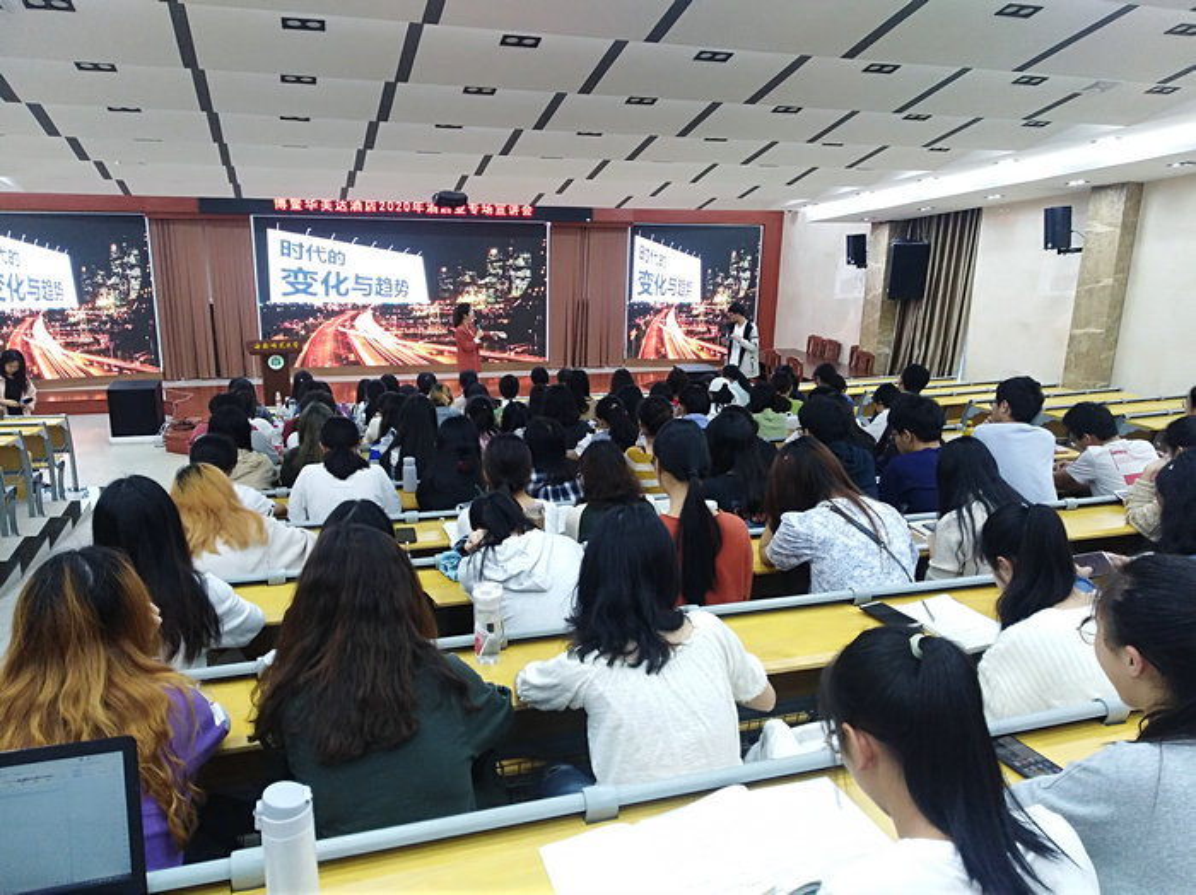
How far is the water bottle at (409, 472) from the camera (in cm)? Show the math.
Edges: (410, 456), (410, 492)
True size ≈ 18.0 cm
Apparent size = 492 - 456 = 36 px
Focal length ≈ 900 px
Distance from the camera = focal length · true size / apparent size = 900 · 18.0 / 36 = 450.0 cm
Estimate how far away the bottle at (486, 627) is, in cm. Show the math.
Edges: (486, 581), (491, 663)
True size ≈ 19.8 cm
Apparent size = √((491 - 486)² + (663 - 581)²) = 82 px
Distance from the camera = focal length · true size / apparent size = 900 · 19.8 / 82 = 217.3 cm
